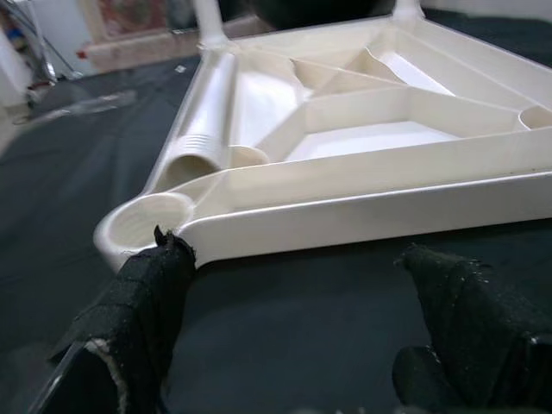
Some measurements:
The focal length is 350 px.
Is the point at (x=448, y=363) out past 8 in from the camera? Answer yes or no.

No.

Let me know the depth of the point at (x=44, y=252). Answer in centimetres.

26.0 cm.

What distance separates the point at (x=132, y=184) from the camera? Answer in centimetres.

32.2 cm.

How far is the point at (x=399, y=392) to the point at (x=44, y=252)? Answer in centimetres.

26.7 cm.

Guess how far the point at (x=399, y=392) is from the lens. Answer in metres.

0.093 m.

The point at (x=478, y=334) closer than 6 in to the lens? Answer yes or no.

Yes.

